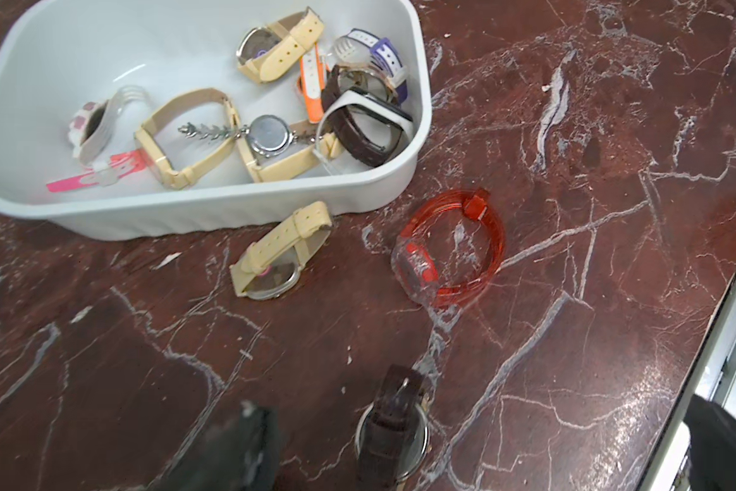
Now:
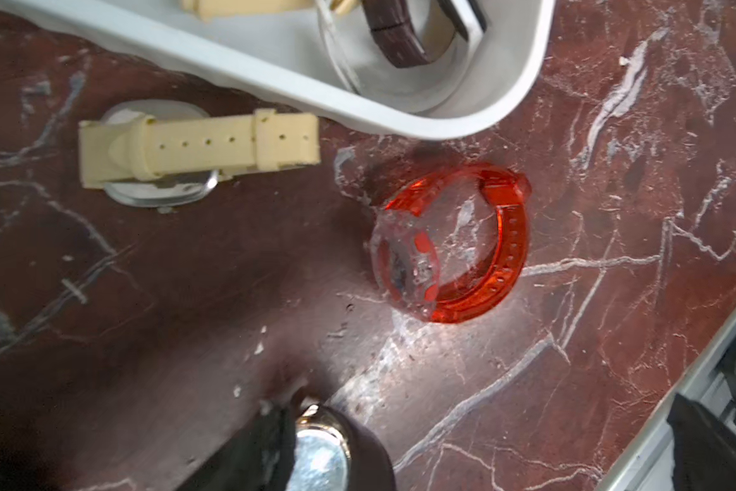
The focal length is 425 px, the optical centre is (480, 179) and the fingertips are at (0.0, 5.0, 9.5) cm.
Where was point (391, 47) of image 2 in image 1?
[363, 156]
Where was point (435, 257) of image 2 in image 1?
[442, 267]
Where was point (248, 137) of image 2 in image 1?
[292, 225]
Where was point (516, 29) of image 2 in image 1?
[418, 109]
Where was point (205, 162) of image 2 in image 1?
[279, 247]
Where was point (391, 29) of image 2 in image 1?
[356, 147]
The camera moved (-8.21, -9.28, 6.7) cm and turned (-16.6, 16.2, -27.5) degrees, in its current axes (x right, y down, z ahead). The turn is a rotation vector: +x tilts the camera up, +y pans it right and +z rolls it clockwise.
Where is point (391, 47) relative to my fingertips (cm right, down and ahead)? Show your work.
Same point in image 1: (363, 156)
Lens distortion: small
With the camera's turn undone = (363, 156) rotated by (16.6, -16.2, 27.5) degrees = (270, -78)
Parallax in y = -78 - 47 = -125 px
Pixels from centre = -78 - 179 = -257 px
Depth = (focal length * move down - pixels from centre * move ahead) / parallax = (425 * (-9.28) - (-257) * 6.7) / (-125) = (-3944 - (-1721.9)) / (-125) = -2222.1 / (-125) = 17.8 cm
Right of the camera ≈ -3.7 cm
Down from the camera ≈ -5.2 cm
Offset = (right, down, depth) - fingertips = (-3.7, -5.2, 17.8) - (0.0, 5.0, 9.5) = (-3.7, -10.2, 8.3) cm
Between the fingers? no
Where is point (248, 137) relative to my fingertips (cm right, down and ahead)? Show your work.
Same point in image 1: (292, 225)
Lens distortion: small
With the camera's turn undone = (292, 225) rotated by (16.6, -16.2, 27.5) degrees = (146, -48)
Parallax in y = -48 - 137 = -185 px
Pixels from centre = -48 - 179 = -227 px
Depth = (focal length * move down - pixels from centre * move ahead) / parallax = (425 * (-9.28) - (-227) * 6.7) / (-185) = (-3944 - (-1520.9)) / (-185) = -2423.1 / (-185) = 13.1 cm
Right of the camera = (x - centre x) * depth / focal length = (248 - 480) * 13.1 / 425 = -7.2 cm
Down from the camera = (y - centre y) * depth / focal length = (137 - 179) * 13.1 / 425 = -1.3 cm
Offset = (right, down, depth) - fingertips = (-7.2, -1.3, 13.1) - (0.0, 5.0, 9.5) = (-7.2, -6.3, 3.6) cm
Between the fingers? no
